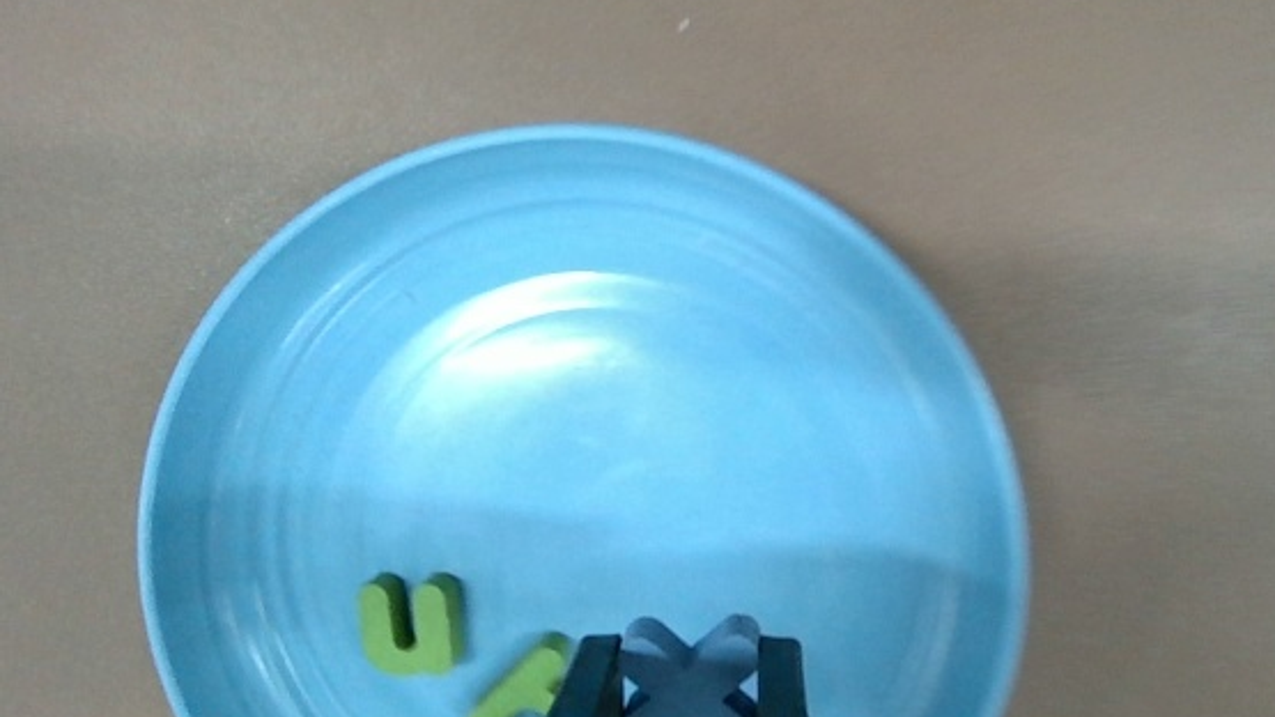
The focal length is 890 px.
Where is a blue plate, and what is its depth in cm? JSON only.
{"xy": [593, 373], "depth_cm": 21.4}
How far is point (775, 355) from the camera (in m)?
0.211
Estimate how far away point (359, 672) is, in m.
0.220
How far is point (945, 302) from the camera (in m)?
0.217
